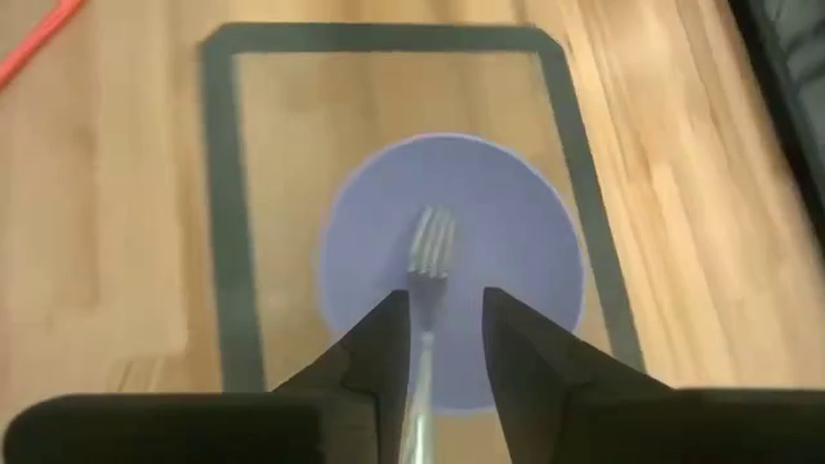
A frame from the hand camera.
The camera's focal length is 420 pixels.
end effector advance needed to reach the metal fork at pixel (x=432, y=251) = 161mm
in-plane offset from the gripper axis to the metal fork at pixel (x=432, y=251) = right: 4mm, down: 52mm
